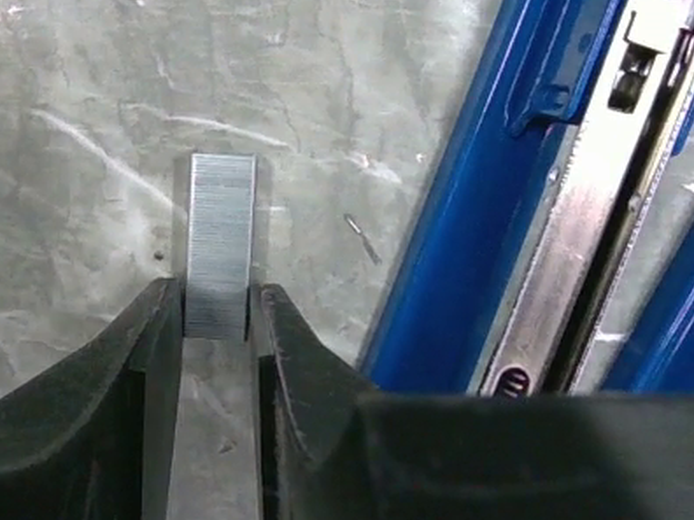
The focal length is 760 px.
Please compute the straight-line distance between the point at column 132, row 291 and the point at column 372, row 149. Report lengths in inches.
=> ~2.2 inches
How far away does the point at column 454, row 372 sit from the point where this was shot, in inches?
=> ~5.9 inches
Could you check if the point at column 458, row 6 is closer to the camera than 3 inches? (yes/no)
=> no
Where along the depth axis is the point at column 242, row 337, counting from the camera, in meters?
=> ~0.154 meters
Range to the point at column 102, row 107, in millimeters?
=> ~141 millimeters
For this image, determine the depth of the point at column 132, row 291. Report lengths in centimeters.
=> ~15.1 centimeters
